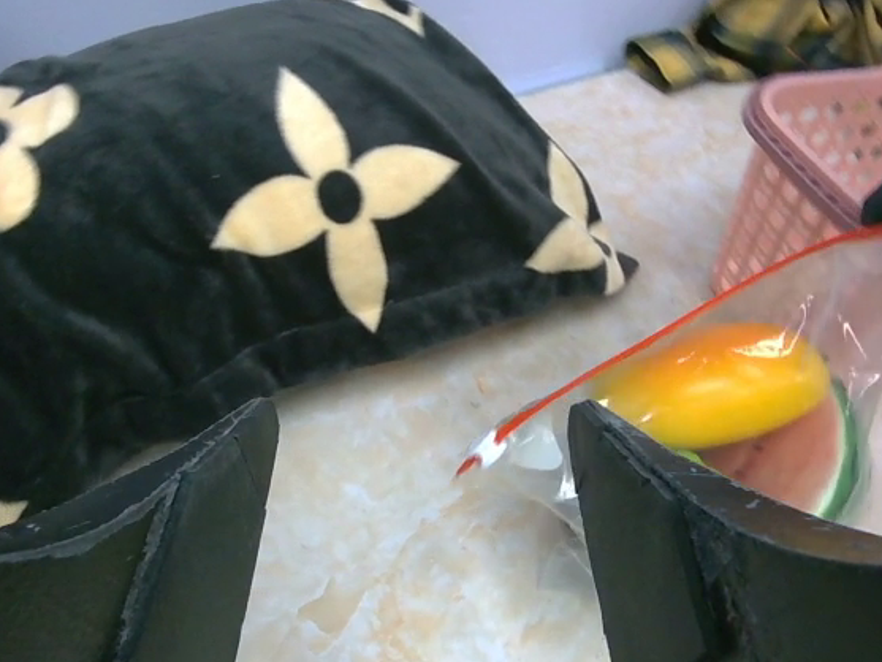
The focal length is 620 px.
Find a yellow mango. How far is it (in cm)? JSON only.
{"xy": [726, 384], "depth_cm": 31.8}
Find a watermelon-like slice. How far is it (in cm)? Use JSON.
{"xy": [803, 463], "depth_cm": 32.3}
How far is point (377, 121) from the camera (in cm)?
41.1
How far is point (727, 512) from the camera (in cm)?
8.2
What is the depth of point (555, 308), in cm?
53.3
